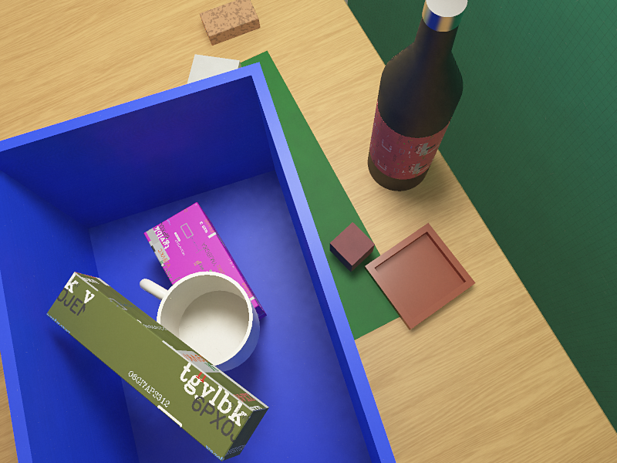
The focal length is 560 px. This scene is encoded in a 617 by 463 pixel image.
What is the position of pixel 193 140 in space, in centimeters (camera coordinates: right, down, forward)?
(-11.5, -9.1, 56.0)

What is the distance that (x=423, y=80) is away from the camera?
0.47 m

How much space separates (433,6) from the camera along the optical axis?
0.40 metres

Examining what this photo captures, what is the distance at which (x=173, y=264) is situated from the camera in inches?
22.94

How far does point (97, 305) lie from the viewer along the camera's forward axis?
0.46 metres

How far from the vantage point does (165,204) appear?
2.243 feet

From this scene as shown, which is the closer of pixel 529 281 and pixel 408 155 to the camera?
pixel 408 155

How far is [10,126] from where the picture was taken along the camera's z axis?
72.7cm

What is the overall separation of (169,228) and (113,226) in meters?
0.12

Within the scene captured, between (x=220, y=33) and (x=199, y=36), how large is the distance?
1.55 inches

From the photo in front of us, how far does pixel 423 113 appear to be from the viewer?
497 mm

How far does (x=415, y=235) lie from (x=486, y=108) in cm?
42.4

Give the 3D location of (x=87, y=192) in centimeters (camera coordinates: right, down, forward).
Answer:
(-23.5, -4.1, 59.1)

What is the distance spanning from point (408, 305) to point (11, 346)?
0.40 meters

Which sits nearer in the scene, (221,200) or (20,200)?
(20,200)

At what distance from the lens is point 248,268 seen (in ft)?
2.16

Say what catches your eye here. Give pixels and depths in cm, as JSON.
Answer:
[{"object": "tray", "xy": [419, 275], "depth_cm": 64.9}, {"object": "mug", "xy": [209, 316], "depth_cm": 56.0}, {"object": "box", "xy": [230, 21], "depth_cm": 73.4}]

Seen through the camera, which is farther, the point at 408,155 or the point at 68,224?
the point at 68,224
